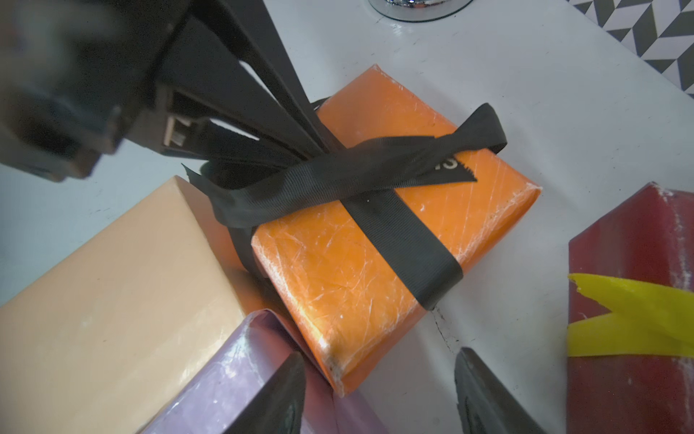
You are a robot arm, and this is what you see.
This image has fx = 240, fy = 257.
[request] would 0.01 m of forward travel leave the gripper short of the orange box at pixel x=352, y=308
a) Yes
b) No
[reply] a) Yes
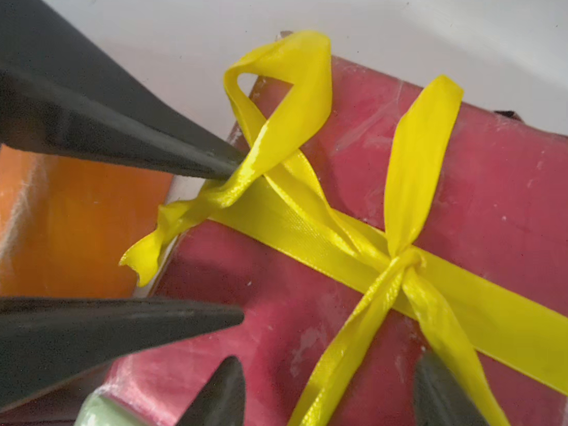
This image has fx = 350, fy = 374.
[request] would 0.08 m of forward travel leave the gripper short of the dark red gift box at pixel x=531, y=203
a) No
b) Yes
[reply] a) No
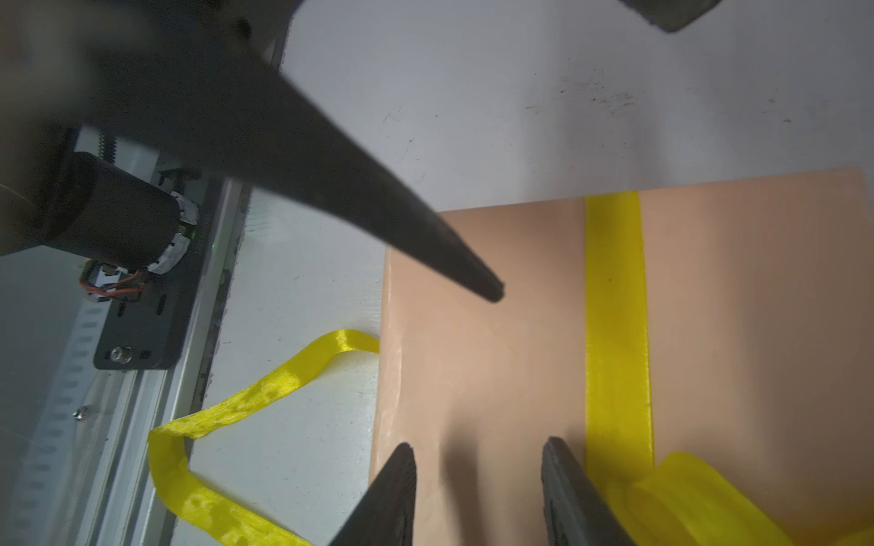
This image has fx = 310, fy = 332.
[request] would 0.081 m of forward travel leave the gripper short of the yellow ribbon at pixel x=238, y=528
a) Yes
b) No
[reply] b) No
